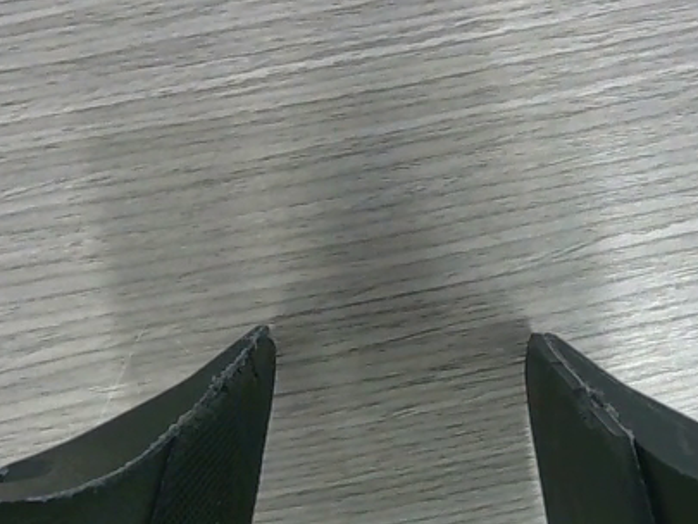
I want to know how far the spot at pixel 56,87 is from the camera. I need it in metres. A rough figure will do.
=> 0.16 m
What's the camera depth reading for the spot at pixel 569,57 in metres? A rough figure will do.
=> 0.15 m
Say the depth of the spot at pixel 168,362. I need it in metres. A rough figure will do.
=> 0.16 m
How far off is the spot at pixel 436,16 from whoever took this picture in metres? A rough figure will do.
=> 0.15 m
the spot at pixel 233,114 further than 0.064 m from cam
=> yes
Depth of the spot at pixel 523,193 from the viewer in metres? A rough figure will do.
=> 0.15 m
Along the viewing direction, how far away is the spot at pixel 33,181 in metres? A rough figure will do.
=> 0.16 m
